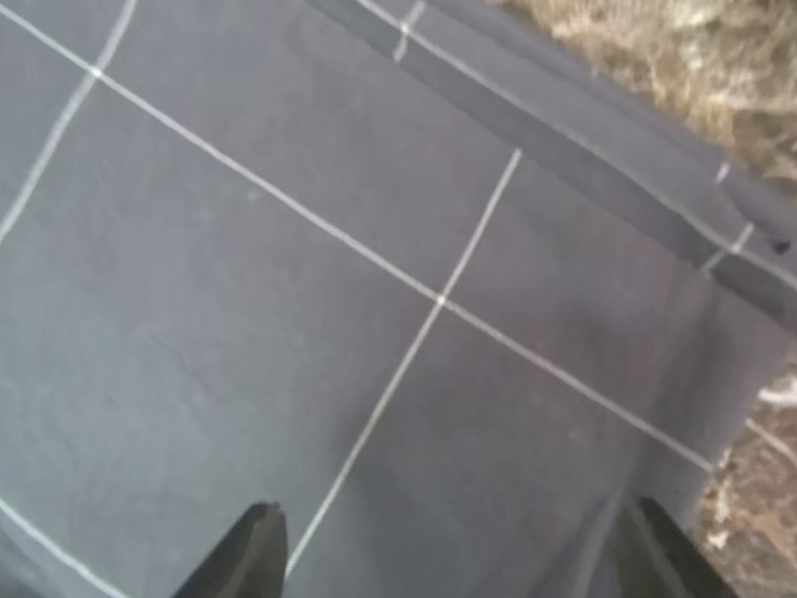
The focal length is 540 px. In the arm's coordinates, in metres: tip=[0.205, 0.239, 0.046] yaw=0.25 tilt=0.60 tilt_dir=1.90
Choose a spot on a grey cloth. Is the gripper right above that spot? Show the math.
Grey cloth: at (167, 223)
Where the gripper would land: (455, 476)
Offset right in the picture ≈ -0.068 m
Offset up in the picture ≈ 0.056 m
Picture right, in the arm's axes = (cos(yaw), sin(yaw)) = (cos(0.25), sin(0.25)) = (0.969, 0.247)
Picture up, in the arm's axes = (-sin(yaw), cos(yaw)) = (-0.247, 0.969)
Move = offset right × picture right + offset up × picture up = -0.068 × (0.969, 0.247) + 0.056 × (-0.247, 0.969) = (-0.080, 0.037) m
Target = tip + move = (0.205, 0.239) + (-0.080, 0.037) = (0.125, 0.276) m
Length of the move = √((-0.080)² + 0.037²) = 0.088 m
Lined up (within 0.02 m)? 0.088 ≥ 0.02, so no
